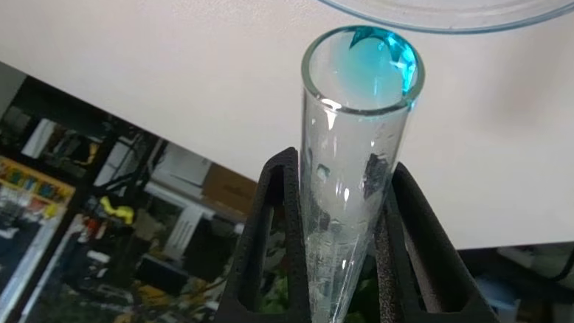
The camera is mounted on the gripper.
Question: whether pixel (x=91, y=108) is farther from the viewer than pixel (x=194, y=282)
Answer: Nope.

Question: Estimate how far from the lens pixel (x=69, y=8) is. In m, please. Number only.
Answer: 0.29

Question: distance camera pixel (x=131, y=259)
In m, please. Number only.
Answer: 2.59

